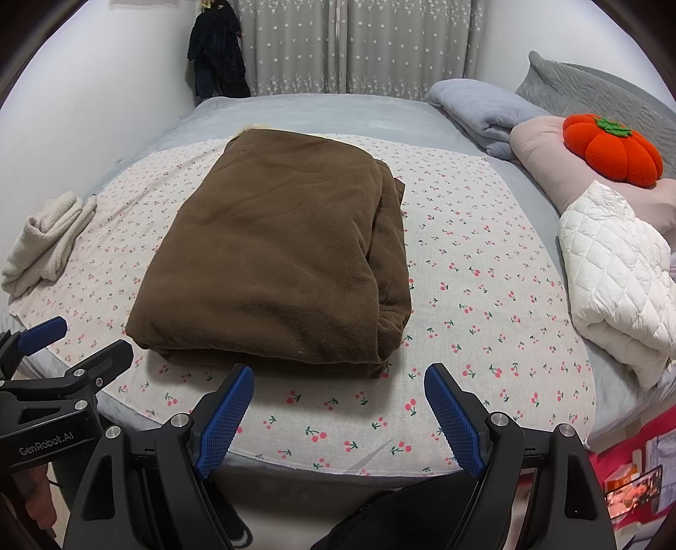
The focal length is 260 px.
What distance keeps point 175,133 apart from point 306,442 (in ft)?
3.484

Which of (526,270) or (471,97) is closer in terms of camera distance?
(526,270)

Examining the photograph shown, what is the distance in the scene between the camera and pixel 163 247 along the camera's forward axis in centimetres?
23.9

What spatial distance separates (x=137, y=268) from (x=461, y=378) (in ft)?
1.569

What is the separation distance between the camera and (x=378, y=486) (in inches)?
7.77

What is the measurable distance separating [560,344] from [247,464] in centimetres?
41.3

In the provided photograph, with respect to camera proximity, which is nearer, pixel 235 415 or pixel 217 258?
pixel 235 415

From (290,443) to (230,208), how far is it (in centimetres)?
25.4

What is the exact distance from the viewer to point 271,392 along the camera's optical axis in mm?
238

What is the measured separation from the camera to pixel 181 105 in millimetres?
1530

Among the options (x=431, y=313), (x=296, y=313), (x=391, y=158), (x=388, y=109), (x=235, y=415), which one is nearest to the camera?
(x=235, y=415)

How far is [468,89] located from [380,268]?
41.67 inches

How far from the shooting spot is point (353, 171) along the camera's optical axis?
304 millimetres

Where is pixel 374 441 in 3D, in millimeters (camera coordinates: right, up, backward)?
(32, -133, -212)

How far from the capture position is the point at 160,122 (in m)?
1.370

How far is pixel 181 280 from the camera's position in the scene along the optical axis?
0.210 m

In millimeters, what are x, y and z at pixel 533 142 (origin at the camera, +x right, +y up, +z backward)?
(565, 447, -505)

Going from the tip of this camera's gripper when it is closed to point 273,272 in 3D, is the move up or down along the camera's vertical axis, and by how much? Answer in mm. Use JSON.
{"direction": "up", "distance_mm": 56}

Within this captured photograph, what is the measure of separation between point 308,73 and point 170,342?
102.36 inches

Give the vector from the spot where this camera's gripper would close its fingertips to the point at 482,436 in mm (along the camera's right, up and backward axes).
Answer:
(45, -9, 63)

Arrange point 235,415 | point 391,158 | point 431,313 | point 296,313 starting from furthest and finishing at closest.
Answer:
point 391,158 → point 431,313 → point 296,313 → point 235,415

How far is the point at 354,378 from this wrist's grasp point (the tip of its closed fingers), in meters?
0.129

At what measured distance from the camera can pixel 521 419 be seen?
0.213 meters

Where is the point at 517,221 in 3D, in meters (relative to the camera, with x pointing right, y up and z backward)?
(0.355, 0.149, -0.419)

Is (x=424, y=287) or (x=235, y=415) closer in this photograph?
(x=235, y=415)

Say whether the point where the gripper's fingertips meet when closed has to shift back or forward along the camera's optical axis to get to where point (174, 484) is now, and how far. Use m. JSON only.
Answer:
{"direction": "back", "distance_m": 0.084}

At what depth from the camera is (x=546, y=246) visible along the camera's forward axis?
1.250ft
